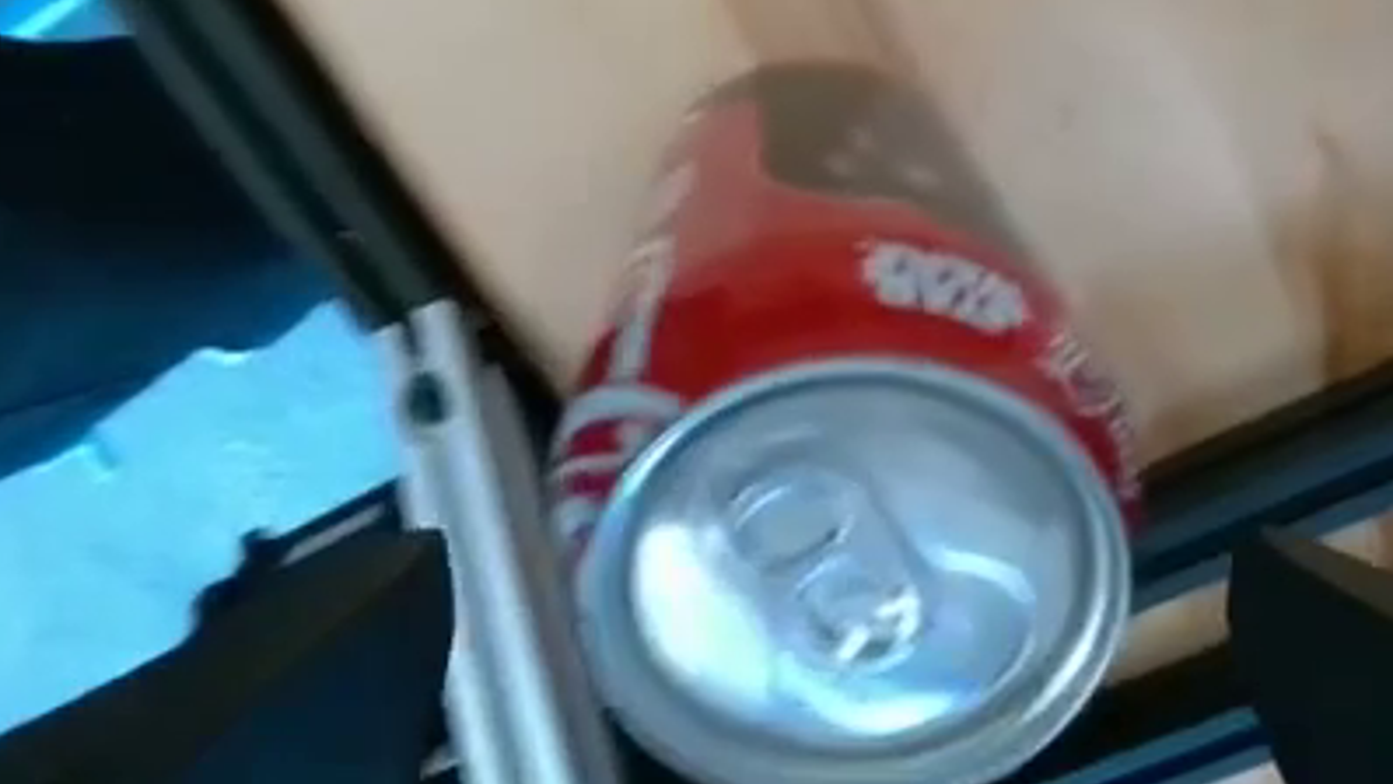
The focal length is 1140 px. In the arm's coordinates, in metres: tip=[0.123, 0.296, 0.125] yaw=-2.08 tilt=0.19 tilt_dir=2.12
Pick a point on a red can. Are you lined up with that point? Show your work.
Red can: at (841, 579)
Spot straight below the gripper: (870, 565)
Gap right in the image ~ -0.002 m
Gap up in the image ~ -0.002 m
Image right, in the arm's axes = (cos(yaw), sin(yaw)) = (cos(-2.08), sin(-2.08)) = (-0.487, -0.873)
Image up, in the arm's axes = (-sin(yaw), cos(yaw)) = (0.873, -0.487)
Move = gap right * image right + gap up * image up = -0.002 * (-0.487, -0.873) + (-0.002) * (0.873, -0.487) = (-0.001, 0.003) m
New position = tip + move = (0.123, 0.296) + (-0.001, 0.003) = (0.122, 0.299) m
Length of the move = sqrt((-0.001)**2 + 0.003**2) = 0.003 m
Lined up (within 0.02 m)? 0.003 < 0.02, so yes
